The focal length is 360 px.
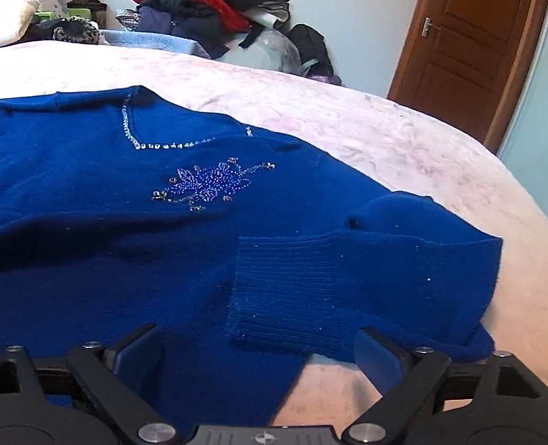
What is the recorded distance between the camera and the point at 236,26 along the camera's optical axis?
180.8cm

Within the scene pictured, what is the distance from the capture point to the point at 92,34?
32.63 inches

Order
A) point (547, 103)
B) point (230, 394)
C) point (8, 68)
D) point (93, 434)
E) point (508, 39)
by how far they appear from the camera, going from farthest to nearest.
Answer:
point (508, 39) → point (547, 103) → point (8, 68) → point (230, 394) → point (93, 434)

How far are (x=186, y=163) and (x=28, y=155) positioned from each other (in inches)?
5.62

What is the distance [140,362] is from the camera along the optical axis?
0.10m

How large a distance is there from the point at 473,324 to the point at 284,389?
0.375 ft

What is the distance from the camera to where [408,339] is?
0.16 metres

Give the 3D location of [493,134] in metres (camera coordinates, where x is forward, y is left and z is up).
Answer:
(1.259, -0.913, 0.375)

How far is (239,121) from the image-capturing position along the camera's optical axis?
428 millimetres

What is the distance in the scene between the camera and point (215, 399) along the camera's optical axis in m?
0.13

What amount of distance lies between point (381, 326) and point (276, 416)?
69 mm

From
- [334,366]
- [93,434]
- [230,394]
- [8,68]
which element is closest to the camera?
[93,434]

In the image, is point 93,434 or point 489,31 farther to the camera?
point 489,31

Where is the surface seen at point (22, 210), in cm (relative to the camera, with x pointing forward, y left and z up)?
(19.4, 16.4, 1.0)

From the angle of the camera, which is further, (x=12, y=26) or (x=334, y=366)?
(x=12, y=26)

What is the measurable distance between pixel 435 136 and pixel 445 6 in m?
1.99

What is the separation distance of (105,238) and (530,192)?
1.23 meters

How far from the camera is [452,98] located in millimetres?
2185

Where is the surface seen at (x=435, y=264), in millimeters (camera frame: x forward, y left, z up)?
(177, -86, -22)

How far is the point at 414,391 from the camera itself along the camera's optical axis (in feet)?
0.23

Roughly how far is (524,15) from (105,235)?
281.9 cm

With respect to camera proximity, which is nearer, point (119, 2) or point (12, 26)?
point (12, 26)

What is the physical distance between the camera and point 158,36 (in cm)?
98.9
